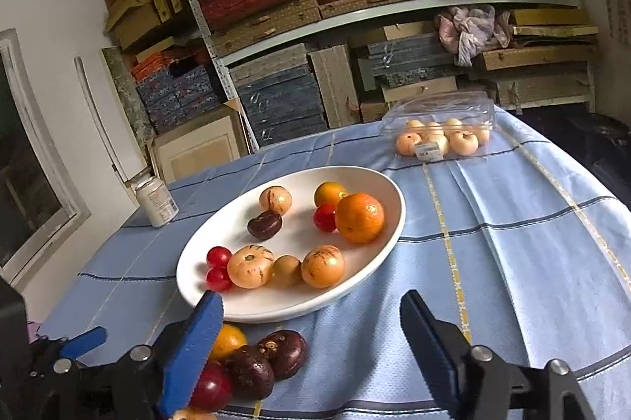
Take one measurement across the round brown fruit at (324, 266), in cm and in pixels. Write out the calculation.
Actual size ≈ 3.6 cm
Endpoints: (301, 266), (344, 266)
Size in pixels = 344 - 301 = 43 px
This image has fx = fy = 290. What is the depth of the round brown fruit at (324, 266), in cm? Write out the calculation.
Distance from the camera = focal length · actual size / size in pixels = 290 · 3.6 / 43 = 24.3 cm
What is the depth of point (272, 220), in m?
0.346
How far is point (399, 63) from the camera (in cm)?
112.9
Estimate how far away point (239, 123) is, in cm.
134.2
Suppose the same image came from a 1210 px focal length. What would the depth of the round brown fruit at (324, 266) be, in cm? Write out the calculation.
Distance from the camera = focal length · actual size / size in pixels = 1210 · 3.6 / 43 = 101.3 cm
